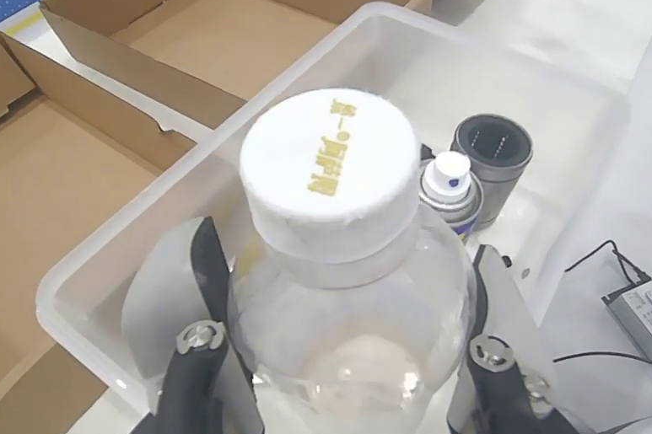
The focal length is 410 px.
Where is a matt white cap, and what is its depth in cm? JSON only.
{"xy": [448, 183], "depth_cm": 19.3}
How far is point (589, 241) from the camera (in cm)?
115.7
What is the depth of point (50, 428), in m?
0.224
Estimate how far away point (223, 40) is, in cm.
44.0
